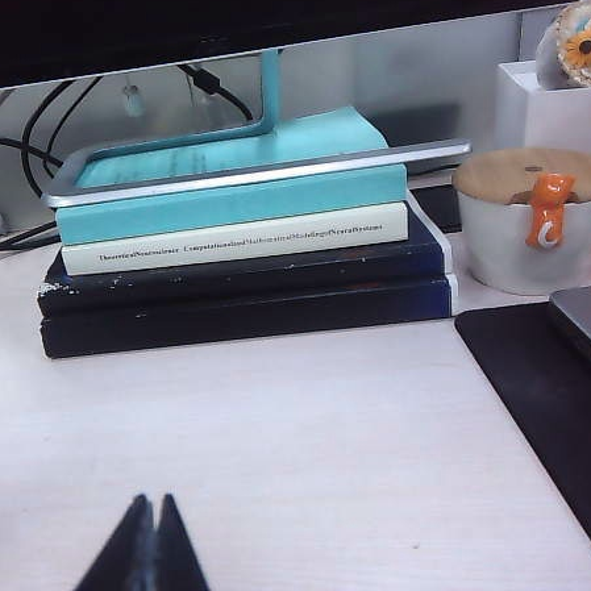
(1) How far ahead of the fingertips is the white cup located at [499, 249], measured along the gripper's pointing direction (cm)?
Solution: 30.3 cm or so.
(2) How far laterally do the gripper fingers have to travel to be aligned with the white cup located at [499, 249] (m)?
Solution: It comes to 0.197 m to the right.
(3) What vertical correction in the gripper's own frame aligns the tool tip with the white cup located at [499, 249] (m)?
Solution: Move 0.121 m down.
